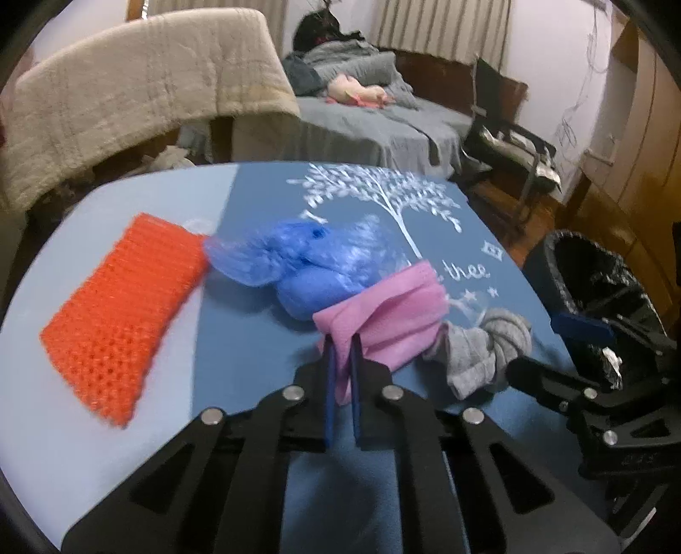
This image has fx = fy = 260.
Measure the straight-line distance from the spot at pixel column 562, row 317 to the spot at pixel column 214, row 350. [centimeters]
About 24.2cm
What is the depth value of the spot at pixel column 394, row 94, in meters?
About 1.292m
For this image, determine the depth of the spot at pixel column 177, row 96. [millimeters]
About 337mm
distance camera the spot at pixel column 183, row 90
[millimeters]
About 339mm
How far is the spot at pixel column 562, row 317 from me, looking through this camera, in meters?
About 0.145m
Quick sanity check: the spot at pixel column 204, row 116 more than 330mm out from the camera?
Yes
